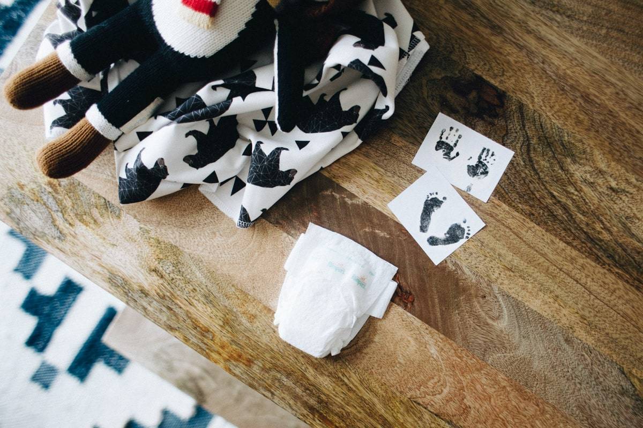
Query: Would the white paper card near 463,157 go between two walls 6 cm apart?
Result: no
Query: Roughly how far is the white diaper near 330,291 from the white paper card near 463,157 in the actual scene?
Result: It's about 29.8 cm.
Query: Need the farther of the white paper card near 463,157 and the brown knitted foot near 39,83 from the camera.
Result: I'd go with the white paper card.
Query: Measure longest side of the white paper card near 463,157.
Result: It's 13.4 cm long.
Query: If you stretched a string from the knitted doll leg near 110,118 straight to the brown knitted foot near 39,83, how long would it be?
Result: 10.3 cm or so.
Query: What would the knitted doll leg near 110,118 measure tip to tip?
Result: I'd put the knitted doll leg near 110,118 at 24.7 cm.
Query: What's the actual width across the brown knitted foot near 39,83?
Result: About 5.3 cm.
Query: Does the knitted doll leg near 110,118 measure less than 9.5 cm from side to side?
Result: yes
